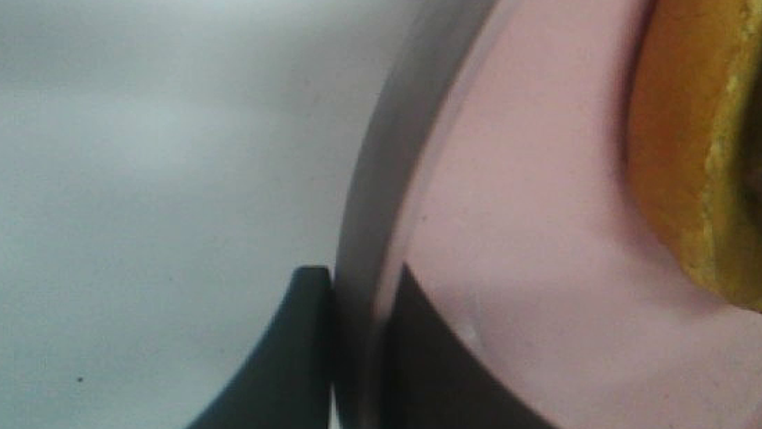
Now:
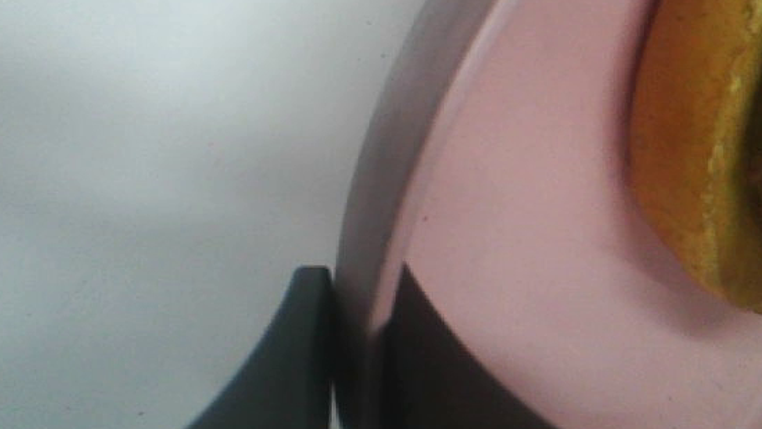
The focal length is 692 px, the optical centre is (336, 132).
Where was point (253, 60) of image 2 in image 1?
[348, 8]
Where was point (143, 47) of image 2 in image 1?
[241, 22]
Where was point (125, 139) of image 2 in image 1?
[240, 116]
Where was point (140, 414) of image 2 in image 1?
hidden
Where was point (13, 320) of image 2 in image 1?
[171, 303]
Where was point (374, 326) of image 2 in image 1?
moved
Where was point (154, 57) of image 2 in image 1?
[253, 29]
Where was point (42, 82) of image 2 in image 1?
[152, 80]
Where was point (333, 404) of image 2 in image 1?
on the gripper
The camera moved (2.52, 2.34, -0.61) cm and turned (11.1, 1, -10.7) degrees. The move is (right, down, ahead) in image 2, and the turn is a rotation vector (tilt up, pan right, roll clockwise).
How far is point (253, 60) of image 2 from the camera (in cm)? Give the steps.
Same point in image 1: (348, 8)
Lens distortion: small
Without the rotation = (348, 8) rotated by (-11.1, -1, 10.7) degrees = (346, 146)
Disparity in x = 346 − 253 = 93 px
Pixels from centre = 346 − 336 = 10 px
Depth = (focal length × move right − pixels from centre × move ahead) ÷ disparity = (692 × 2.52 − 10 × (-0.61)) ÷ 93 = (1743.84 − (-6.1)) ÷ 93 = 1749.94 ÷ 93 = 18.8 cm
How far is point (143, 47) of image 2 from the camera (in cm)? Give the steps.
Same point in image 1: (241, 22)
Lens distortion: small
Without the rotation = (241, 22) rotated by (-11.1, -1, 10.7) degrees = (240, 140)
Disparity in x = 240 − 143 = 97 px
Pixels from centre = 240 − 336 = -96 px
Depth = (focal length × move right − pixels from centre × move ahead) ÷ disparity = (692 × 2.52 − (-96) × (-0.61)) ÷ 97 = (1743.84 − 58.56) ÷ 97 = 1685.28 ÷ 97 = 17.4 cm
